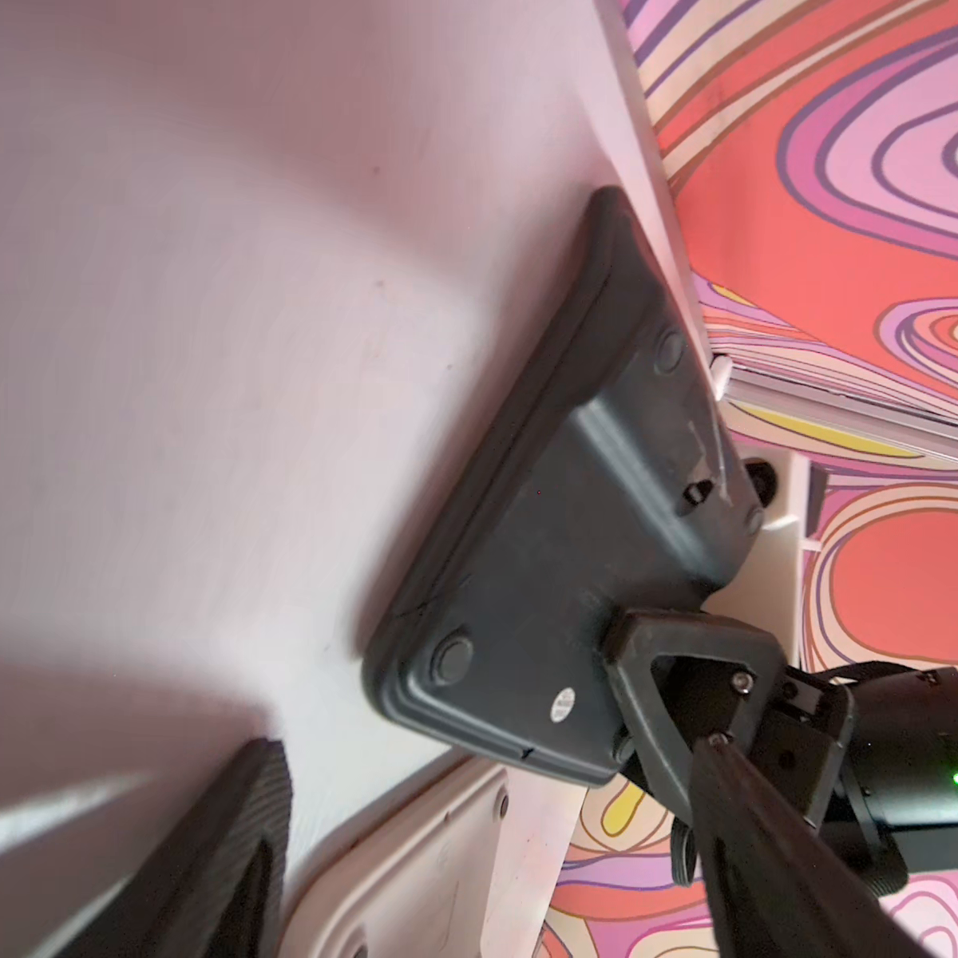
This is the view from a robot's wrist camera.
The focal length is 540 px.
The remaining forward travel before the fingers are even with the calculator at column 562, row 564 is 5.5 centimeters.
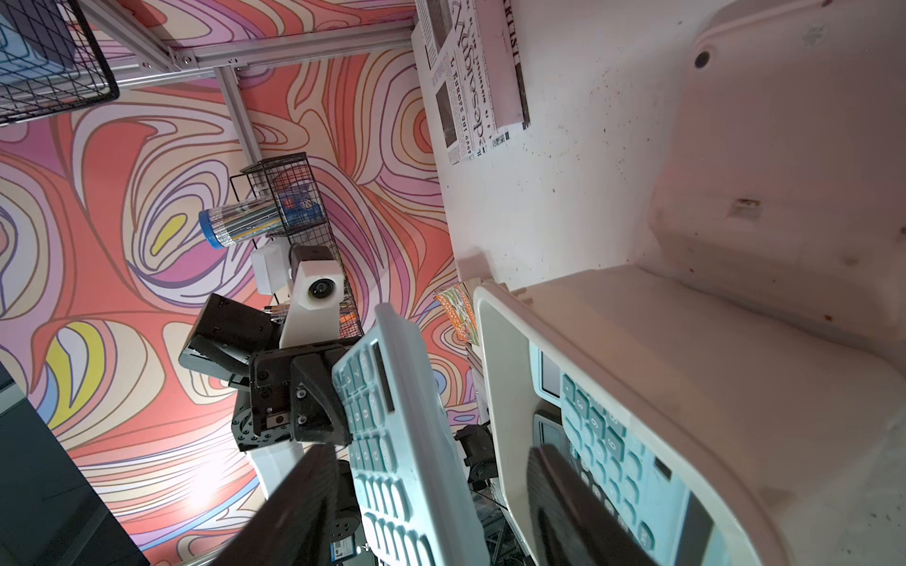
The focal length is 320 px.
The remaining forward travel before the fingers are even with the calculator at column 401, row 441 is 4.2 centimeters.
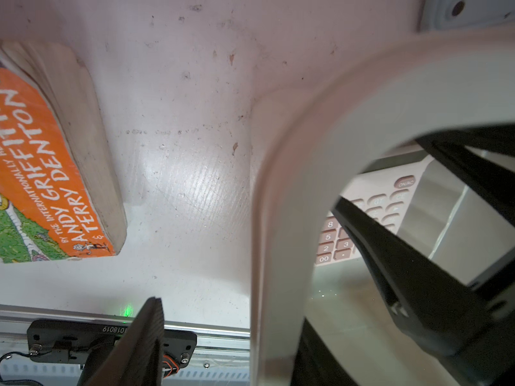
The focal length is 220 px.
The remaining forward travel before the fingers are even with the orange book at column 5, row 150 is 4.6 centimeters.
